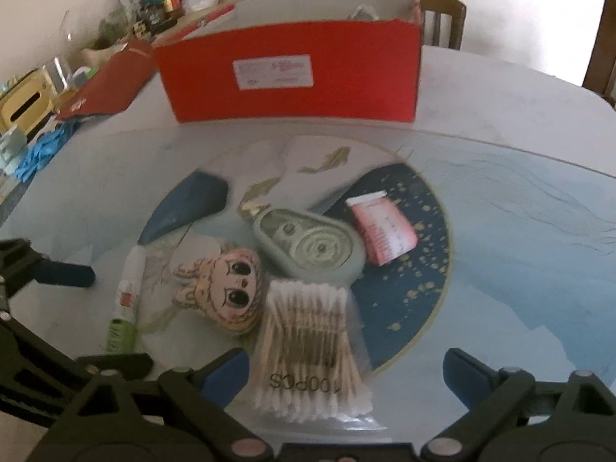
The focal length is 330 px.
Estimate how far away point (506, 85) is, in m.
0.361
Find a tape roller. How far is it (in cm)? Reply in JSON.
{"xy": [308, 242], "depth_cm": 20.5}
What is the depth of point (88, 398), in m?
0.062
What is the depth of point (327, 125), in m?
0.303
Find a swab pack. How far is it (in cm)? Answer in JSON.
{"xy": [310, 344], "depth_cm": 15.9}
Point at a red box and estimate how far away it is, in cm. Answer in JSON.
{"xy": [288, 75], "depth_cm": 27.1}
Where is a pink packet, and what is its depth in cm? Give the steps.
Position in the image: (384, 231)
Edge pixels: (361, 233), (405, 216)
Size in the image = √((405 - 361)² + (233 - 216)²) = 47 px
Actual size ≈ 3.0 cm
Distance from the camera = focal length × actual size / size in the image = 330 × 3.0 / 47 = 21.1 cm
